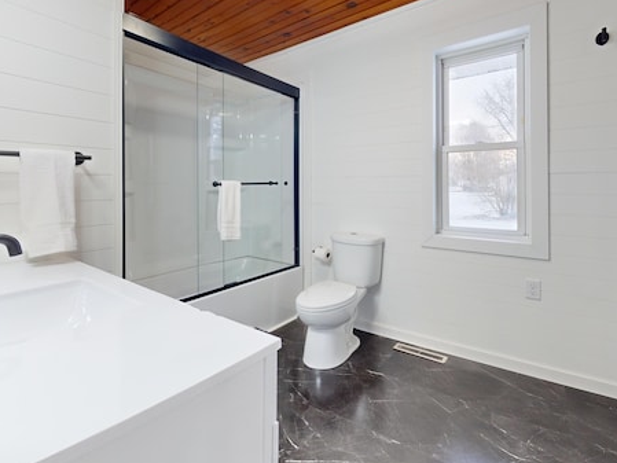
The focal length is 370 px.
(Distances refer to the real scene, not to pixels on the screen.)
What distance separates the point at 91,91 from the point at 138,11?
47.5 inches

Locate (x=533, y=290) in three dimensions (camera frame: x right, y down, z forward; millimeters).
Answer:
(1279, 336, 2026)

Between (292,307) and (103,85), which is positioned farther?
(292,307)

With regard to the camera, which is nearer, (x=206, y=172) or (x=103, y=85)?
(x=103, y=85)

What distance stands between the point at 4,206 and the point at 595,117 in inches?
107

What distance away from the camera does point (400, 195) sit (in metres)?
2.48

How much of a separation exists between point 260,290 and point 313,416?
1.12 m

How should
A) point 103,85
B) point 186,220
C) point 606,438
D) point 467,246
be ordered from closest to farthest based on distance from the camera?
1. point 606,438
2. point 103,85
3. point 467,246
4. point 186,220

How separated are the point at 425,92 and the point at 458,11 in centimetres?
48

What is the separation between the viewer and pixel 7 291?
1207mm

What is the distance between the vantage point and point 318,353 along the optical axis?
2167 millimetres

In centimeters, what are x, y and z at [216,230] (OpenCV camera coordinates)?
(-68, -1, 279)

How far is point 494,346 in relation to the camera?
2172 mm

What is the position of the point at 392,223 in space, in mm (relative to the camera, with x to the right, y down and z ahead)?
(587, -55, 2534)

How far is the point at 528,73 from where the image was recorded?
2060 millimetres

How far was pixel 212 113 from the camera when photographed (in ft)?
9.03

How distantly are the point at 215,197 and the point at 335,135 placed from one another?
101 cm

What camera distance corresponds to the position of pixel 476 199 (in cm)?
231

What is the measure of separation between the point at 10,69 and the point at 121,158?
0.53m

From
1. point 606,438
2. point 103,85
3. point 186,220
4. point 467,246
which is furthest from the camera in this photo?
point 186,220

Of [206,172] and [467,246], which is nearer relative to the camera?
[467,246]

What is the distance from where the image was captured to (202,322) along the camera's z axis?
36.0 inches

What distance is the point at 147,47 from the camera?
210cm
